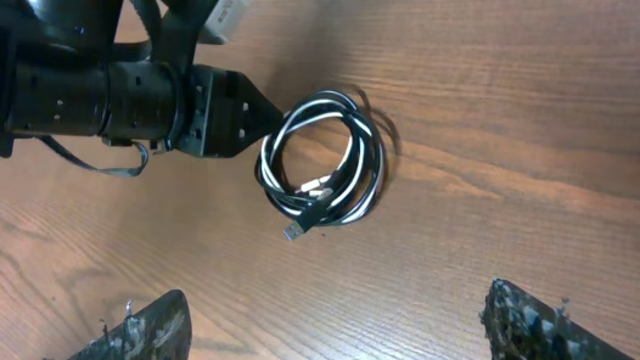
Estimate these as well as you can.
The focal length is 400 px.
camera-to-point (271, 4) distance = 471 mm
point (234, 247) depth value = 393 mm
point (192, 207) camera range = 436 mm
distance from point (605, 315) to point (234, 247) = 305 mm
point (434, 202) z distance from camera = 312 mm
larger camera distance point (142, 342) or point (605, 315) = Point (605, 315)
depth reading for point (562, 339) = 66 mm
point (142, 342)–point (434, 202) distance = 270 mm
